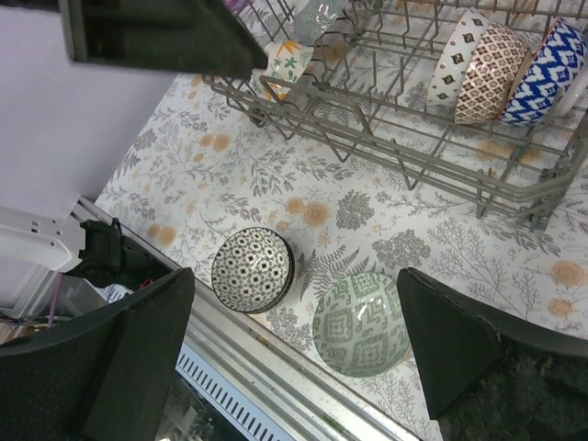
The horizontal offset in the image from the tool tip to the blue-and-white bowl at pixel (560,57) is 9.9 inches right.
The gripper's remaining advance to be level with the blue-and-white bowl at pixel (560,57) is 10.2 inches.
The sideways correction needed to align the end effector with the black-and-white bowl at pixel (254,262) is 2.3 inches left.
